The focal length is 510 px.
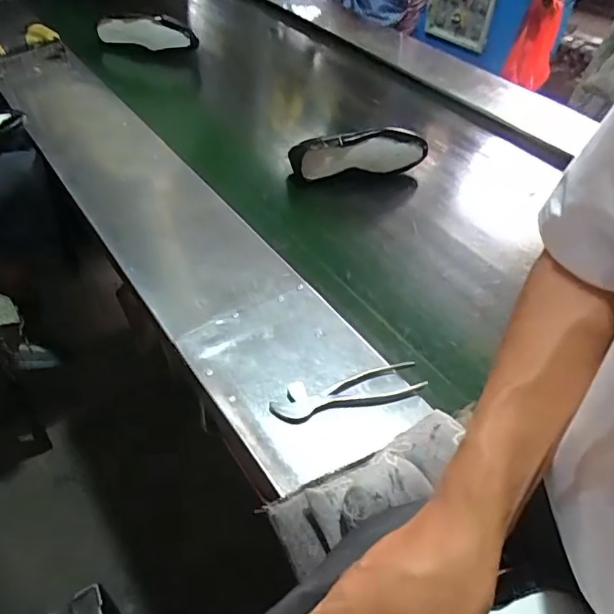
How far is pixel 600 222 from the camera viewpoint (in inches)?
12.67

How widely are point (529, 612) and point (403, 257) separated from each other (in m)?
0.66

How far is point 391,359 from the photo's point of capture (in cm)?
71.6

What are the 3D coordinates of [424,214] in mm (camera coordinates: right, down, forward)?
(232, -182, 1020)

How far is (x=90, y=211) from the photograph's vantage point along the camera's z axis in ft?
2.80

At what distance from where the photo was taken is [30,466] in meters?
1.27

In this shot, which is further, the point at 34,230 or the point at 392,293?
the point at 34,230

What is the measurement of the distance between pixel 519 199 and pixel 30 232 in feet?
3.58

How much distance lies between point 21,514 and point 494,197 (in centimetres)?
131.6

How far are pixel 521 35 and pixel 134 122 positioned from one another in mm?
2161

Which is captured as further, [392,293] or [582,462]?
[392,293]

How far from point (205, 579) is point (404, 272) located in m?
0.90

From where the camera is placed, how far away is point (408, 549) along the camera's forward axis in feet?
0.91

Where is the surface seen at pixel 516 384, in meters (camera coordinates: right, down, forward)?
(0.128, 0.047, 0.316)

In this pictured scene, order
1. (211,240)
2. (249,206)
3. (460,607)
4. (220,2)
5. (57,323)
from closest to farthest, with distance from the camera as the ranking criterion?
(460,607)
(211,240)
(249,206)
(57,323)
(220,2)

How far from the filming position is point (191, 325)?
712 millimetres

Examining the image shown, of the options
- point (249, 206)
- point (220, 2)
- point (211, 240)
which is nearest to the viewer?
point (211, 240)

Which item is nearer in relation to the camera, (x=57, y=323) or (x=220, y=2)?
(x=57, y=323)

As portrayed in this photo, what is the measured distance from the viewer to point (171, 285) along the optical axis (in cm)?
75.4

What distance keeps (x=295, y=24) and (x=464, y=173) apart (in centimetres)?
91.6

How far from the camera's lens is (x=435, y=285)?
2.939ft

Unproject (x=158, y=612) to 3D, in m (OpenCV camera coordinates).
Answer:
(-0.342, 0.702, 1.184)

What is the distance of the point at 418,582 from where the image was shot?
0.874 feet
